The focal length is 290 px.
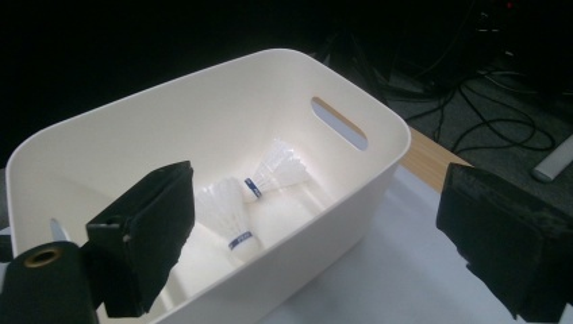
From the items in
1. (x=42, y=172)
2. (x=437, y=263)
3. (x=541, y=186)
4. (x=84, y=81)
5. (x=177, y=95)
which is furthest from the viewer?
(x=541, y=186)

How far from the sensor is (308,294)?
0.284m

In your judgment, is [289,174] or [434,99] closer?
[289,174]

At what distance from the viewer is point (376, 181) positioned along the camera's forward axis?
7.83 inches

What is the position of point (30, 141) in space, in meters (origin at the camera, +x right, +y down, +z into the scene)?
(-0.187, -0.015, 0.214)

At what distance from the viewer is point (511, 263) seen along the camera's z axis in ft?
0.213

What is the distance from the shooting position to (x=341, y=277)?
0.295 meters

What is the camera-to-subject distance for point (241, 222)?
33.3cm

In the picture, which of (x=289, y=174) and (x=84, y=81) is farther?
(x=84, y=81)

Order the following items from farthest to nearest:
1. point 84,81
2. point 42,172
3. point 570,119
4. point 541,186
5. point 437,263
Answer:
point 570,119, point 541,186, point 84,81, point 437,263, point 42,172

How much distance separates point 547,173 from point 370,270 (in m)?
1.253

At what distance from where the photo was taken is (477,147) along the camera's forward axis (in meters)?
1.290

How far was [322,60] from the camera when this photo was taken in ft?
4.772

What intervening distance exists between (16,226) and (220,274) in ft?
0.561

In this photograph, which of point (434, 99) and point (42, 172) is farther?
point (434, 99)

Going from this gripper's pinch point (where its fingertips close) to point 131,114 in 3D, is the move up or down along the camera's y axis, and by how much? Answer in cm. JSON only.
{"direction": "up", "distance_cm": 4.9}

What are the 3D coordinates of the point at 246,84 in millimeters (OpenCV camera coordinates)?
(-42, -83, 315)

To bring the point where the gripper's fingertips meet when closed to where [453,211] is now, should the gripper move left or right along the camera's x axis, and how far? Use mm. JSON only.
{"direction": "right", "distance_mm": 39}

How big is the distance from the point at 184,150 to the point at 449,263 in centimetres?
30.4

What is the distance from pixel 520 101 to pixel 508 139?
1.100 ft

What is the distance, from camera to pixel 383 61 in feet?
4.777

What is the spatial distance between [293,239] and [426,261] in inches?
8.11

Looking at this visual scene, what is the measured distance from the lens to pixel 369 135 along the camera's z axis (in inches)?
10.52

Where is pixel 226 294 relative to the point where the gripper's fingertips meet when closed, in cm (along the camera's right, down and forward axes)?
(-4.2, 6.8, 5.1)

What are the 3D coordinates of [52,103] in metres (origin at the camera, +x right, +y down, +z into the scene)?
(-0.831, -0.208, 1.035)

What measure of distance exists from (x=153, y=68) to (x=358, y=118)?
1128mm

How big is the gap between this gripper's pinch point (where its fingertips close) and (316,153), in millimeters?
237
